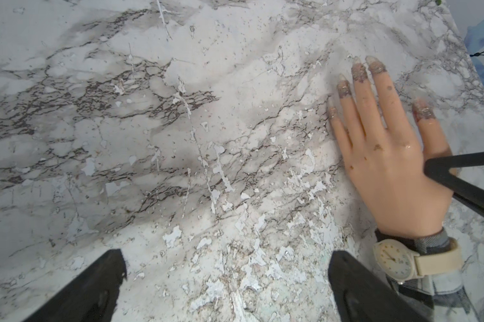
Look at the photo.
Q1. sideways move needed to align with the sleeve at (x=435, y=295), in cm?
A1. 18.5 cm right

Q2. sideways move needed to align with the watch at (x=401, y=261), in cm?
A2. 16.1 cm right

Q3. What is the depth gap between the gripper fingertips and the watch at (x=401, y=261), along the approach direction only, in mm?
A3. 64 mm

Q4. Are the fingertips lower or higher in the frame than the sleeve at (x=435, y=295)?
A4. Higher

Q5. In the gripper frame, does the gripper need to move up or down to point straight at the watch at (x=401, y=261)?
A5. Down

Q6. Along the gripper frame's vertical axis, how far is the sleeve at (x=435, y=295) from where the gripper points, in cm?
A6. 11.2 cm down

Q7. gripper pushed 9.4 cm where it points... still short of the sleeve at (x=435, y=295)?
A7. No

